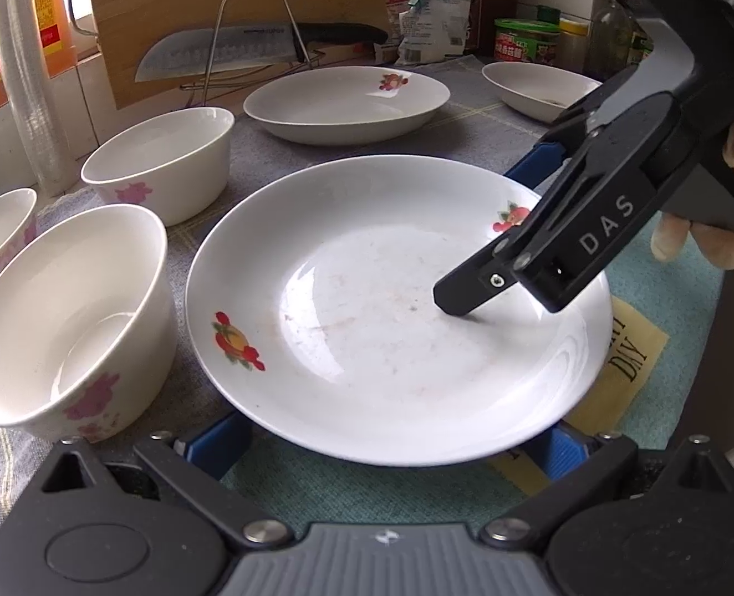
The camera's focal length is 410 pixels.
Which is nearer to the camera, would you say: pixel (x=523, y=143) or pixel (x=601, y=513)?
pixel (x=601, y=513)
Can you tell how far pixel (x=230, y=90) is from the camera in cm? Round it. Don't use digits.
forty-one centimetres
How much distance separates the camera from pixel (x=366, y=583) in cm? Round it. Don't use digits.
five centimetres
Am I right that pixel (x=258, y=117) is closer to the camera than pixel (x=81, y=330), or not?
no
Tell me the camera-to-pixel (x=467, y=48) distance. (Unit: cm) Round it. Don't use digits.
fifty-four centimetres
